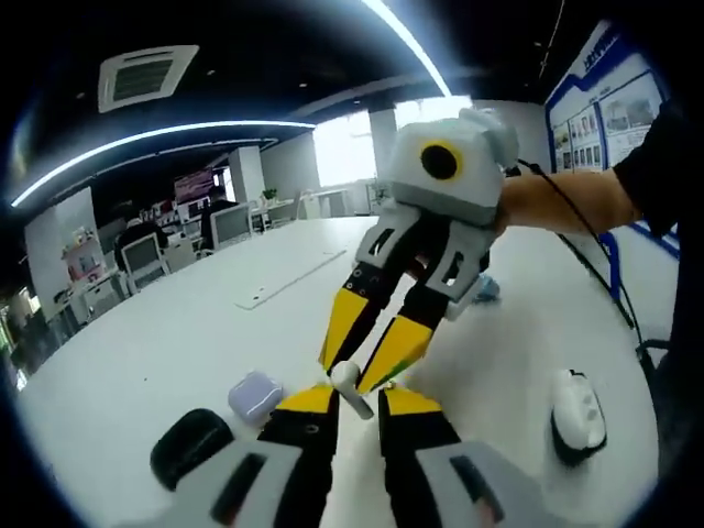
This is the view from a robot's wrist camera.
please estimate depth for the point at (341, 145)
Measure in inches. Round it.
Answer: Roughly 189 in
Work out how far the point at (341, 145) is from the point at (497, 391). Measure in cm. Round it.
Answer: Roughly 567 cm
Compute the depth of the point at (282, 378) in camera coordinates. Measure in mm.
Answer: Roughly 210 mm
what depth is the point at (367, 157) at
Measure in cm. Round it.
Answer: Roughly 462 cm
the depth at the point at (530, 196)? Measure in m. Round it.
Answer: Roughly 0.18 m
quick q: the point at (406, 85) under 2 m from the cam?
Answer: Nope
